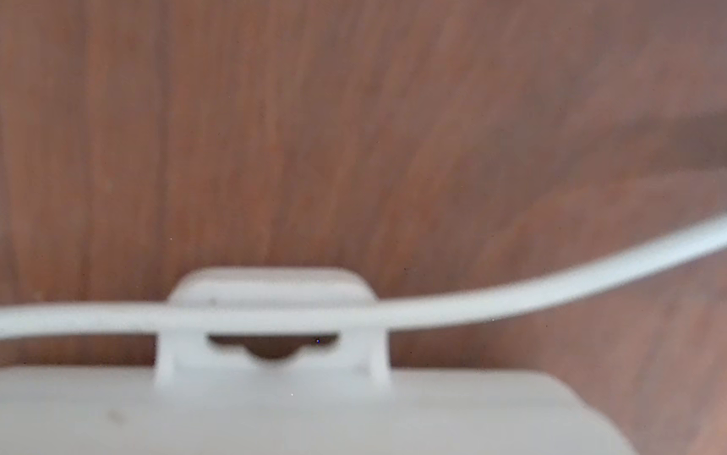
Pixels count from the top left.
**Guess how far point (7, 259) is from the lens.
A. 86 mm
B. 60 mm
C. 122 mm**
B. 60 mm

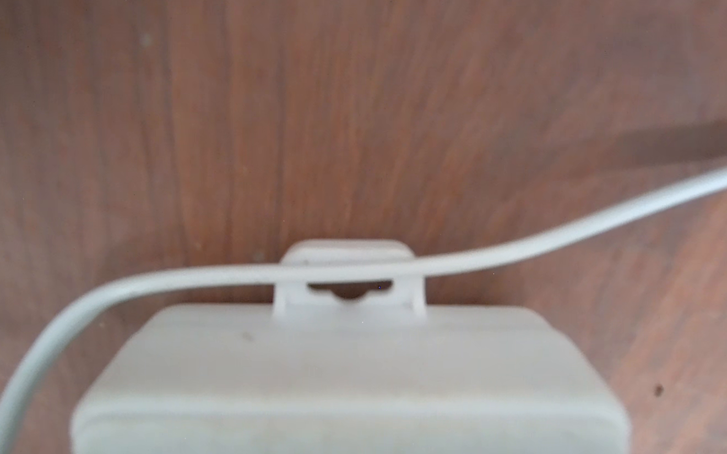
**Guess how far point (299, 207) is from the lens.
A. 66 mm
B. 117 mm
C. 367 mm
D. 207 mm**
A. 66 mm

